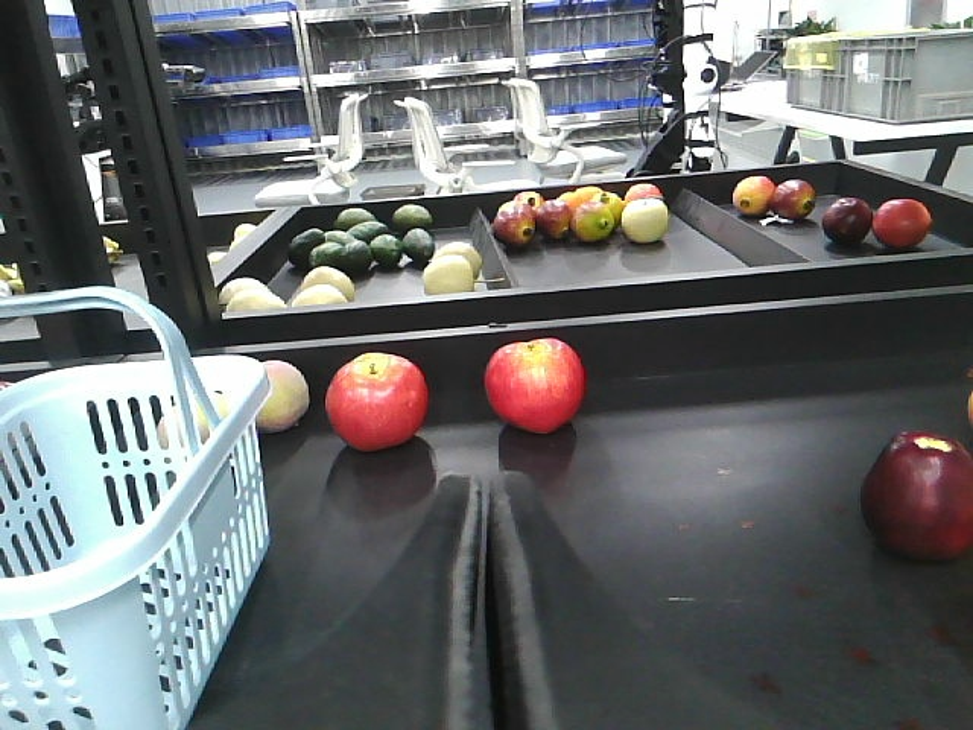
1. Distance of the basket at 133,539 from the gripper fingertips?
roughly 0.289 m
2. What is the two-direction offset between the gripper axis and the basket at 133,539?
0.159 m to the left and 0.140 m down
